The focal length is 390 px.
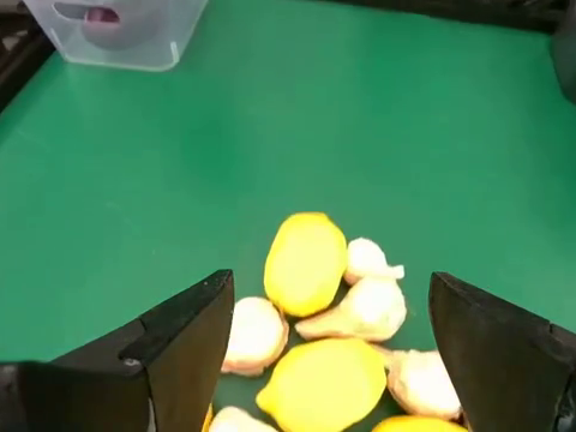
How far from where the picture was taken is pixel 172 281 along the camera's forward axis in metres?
0.269

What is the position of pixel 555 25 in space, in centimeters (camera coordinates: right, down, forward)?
(31.4, -22.4, 44.6)

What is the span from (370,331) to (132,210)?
0.197 meters

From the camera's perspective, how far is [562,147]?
0.355m

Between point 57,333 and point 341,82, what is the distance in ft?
1.065

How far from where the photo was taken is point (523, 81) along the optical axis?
40.5 cm

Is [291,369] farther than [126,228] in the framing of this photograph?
No

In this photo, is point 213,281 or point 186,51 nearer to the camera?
point 213,281

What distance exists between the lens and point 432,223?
0.994 feet

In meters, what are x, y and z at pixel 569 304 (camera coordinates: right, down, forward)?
(0.202, 0.063, 0.269)

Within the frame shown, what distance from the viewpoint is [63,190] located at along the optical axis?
309 millimetres

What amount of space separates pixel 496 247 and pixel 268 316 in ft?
0.615

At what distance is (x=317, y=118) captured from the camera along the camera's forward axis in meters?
0.363

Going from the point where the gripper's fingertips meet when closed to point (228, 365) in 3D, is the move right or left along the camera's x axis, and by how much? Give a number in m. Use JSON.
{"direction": "left", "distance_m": 0.025}

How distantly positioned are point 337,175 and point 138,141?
0.174 m

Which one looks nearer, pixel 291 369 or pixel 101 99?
pixel 291 369

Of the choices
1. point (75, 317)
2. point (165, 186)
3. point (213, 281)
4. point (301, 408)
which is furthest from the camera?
point (165, 186)

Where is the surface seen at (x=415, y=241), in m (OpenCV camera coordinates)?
(0.098, 0.020, 0.293)

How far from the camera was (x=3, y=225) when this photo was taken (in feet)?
0.954

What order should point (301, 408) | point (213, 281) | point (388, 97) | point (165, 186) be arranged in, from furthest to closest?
point (388, 97) → point (165, 186) → point (301, 408) → point (213, 281)

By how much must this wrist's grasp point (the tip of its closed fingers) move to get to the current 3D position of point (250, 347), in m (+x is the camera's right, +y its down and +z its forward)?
(-0.034, 0.052, 0.104)

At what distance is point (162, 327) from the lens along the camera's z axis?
0.071 metres

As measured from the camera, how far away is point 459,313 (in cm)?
8.3

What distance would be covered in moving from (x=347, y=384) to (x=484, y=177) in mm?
227

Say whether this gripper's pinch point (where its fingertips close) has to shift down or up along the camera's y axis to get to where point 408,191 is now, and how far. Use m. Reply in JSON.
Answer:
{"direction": "up", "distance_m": 0.041}

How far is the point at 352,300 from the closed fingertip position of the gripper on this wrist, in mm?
129

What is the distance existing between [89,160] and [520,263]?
353 millimetres
